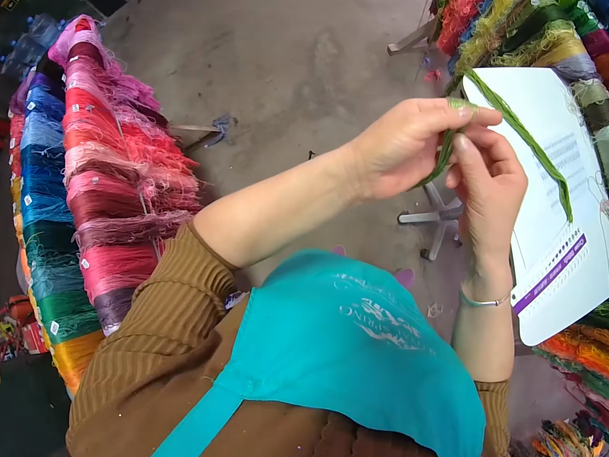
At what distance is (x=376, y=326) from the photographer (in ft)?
0.797

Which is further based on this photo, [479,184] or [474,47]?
[474,47]

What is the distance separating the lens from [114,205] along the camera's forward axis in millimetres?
529

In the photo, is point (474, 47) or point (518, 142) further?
point (474, 47)

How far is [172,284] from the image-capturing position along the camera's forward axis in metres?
0.252

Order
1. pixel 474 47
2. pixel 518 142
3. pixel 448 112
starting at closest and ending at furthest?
pixel 448 112
pixel 518 142
pixel 474 47

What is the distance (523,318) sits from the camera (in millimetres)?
398

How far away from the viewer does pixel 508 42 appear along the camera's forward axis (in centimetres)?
48.0

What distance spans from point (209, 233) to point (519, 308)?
21.16 inches

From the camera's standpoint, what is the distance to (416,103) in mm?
216

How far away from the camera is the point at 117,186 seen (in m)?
0.534

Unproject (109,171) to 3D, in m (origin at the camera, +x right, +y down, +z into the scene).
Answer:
(-0.453, -0.126, 0.522)

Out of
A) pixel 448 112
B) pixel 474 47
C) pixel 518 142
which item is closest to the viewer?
pixel 448 112

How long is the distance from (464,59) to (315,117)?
0.830m

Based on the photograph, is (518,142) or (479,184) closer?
(479,184)

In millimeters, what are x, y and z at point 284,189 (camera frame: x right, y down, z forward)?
(-19, -36, 257)

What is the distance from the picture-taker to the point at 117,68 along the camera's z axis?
64.8 centimetres

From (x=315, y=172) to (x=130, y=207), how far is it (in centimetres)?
56.8

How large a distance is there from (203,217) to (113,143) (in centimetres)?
49.9

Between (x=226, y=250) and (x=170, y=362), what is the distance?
0.142 m

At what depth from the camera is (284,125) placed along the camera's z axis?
1.423 meters

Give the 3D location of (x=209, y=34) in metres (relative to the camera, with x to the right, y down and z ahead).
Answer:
(-0.667, -1.289, 1.472)

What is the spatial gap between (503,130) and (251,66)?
4.942 ft
